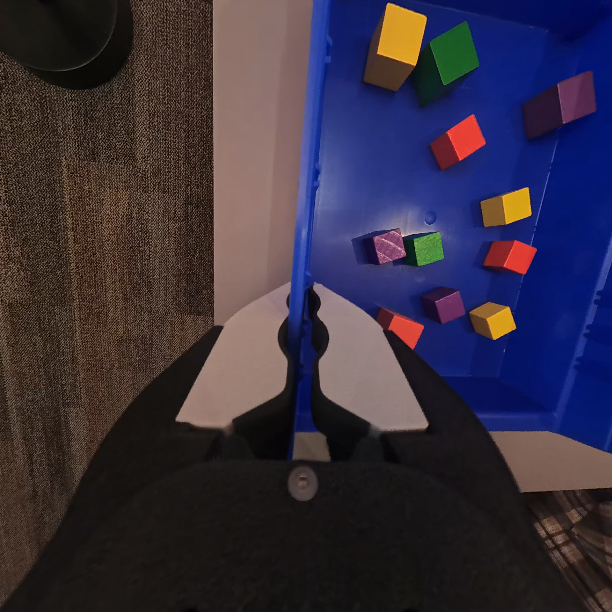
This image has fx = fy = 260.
Query: If you measured from the camera, would pixel <230, 425> or pixel <12, 160> be closer?
Result: Pixel <230, 425>
Query: If you stretched a string from pixel <12, 160> straight to pixel <520, 430>, how long would it be?
Result: Roughly 131.0 centimetres
Query: Please identify which of pixel <568, 87> and pixel <69, 152> is nearest the camera.
Result: Pixel <568, 87>
Query: Give an estimate of the distance between pixel <226, 68> and pixel <69, 152>.
Result: Roughly 97.1 centimetres
